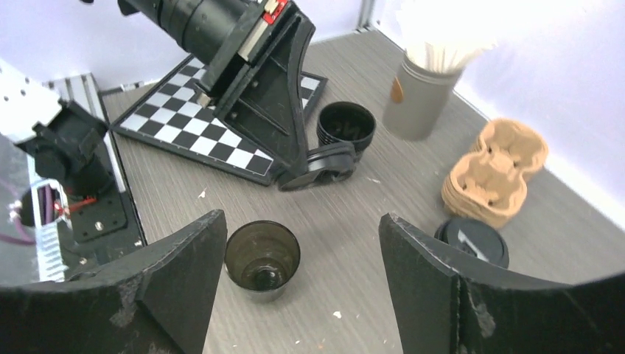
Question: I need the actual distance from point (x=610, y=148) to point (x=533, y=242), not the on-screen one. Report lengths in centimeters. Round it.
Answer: 22

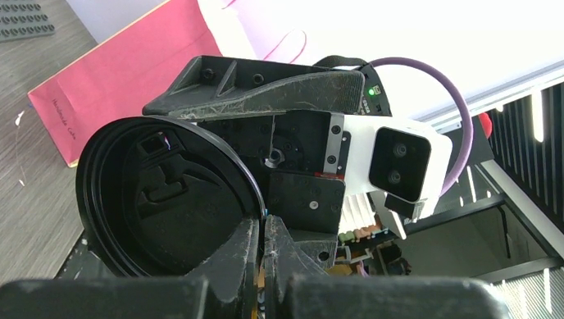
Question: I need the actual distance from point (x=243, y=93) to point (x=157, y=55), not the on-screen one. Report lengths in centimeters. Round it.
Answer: 28

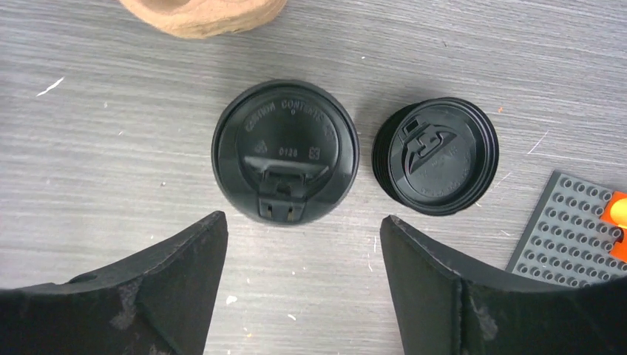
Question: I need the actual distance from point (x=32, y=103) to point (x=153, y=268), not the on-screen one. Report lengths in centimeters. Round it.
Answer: 27

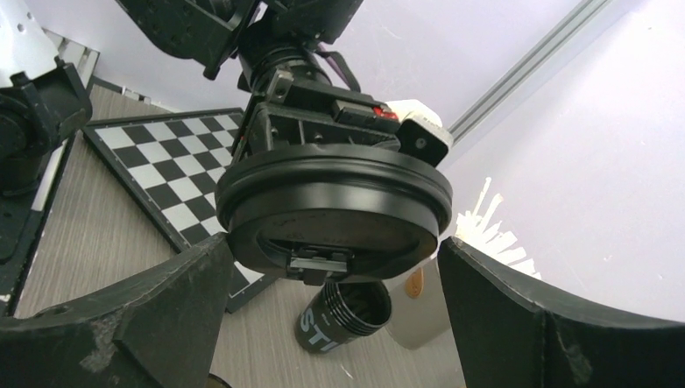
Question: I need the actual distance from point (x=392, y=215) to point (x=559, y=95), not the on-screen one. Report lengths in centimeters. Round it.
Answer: 80

